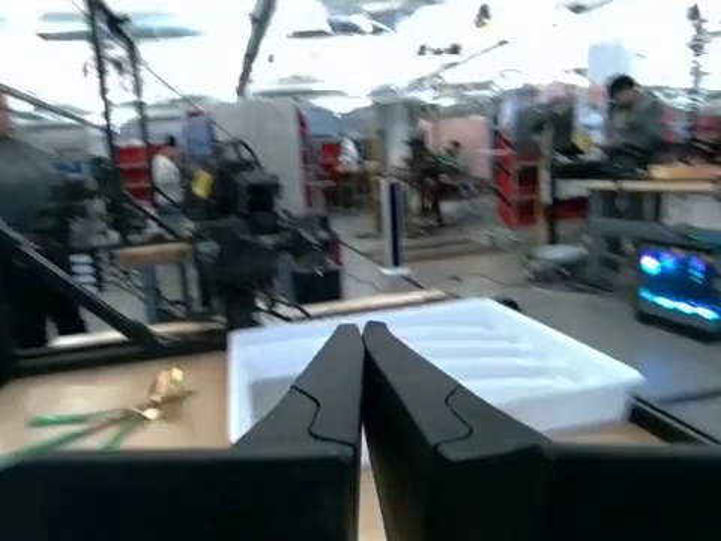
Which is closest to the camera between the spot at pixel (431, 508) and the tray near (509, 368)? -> spot at pixel (431, 508)
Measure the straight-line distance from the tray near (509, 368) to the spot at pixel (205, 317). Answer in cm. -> 52
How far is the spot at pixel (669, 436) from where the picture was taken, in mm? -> 465
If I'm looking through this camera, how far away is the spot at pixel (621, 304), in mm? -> 3618
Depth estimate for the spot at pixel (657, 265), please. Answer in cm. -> 325
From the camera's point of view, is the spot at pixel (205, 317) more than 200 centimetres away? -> No.
